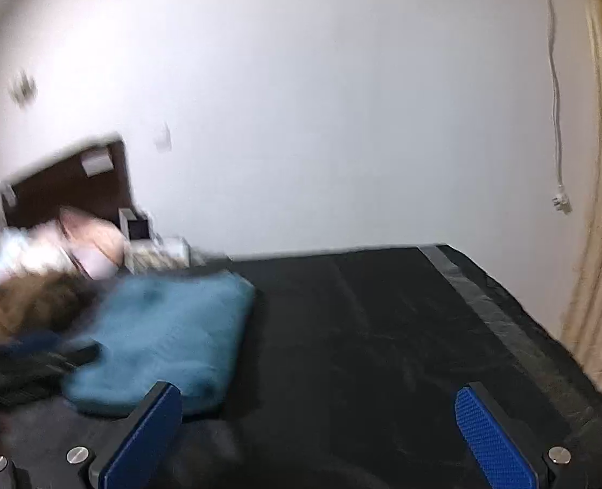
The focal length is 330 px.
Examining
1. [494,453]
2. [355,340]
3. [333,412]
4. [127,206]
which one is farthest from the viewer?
[127,206]

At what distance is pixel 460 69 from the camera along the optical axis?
2.885ft

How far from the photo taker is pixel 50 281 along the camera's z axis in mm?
540

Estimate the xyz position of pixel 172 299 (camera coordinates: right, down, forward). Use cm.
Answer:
(-20.5, 8.3, 49.2)

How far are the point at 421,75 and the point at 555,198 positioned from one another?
2.005 feet

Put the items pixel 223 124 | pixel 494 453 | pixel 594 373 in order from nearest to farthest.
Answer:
pixel 494 453 → pixel 594 373 → pixel 223 124

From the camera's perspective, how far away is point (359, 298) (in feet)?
1.767

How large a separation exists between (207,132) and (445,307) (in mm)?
1104

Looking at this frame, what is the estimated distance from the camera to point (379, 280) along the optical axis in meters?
0.598

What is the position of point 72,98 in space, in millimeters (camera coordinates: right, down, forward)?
(-1263, -856, 1393)

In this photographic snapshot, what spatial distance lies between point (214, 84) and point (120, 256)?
0.806m

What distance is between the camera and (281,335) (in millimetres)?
453

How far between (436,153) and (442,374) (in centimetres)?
84.4

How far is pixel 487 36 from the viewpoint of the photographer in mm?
805

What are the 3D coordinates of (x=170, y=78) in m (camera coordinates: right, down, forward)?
(-0.552, -0.716, 1.204)

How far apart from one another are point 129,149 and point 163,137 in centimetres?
22.3

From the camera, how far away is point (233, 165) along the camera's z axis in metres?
1.238

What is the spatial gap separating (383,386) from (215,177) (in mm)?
1123

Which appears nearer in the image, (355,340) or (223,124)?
(355,340)

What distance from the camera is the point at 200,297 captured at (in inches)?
18.86

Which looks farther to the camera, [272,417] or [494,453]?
[272,417]

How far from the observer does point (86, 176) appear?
1466 millimetres
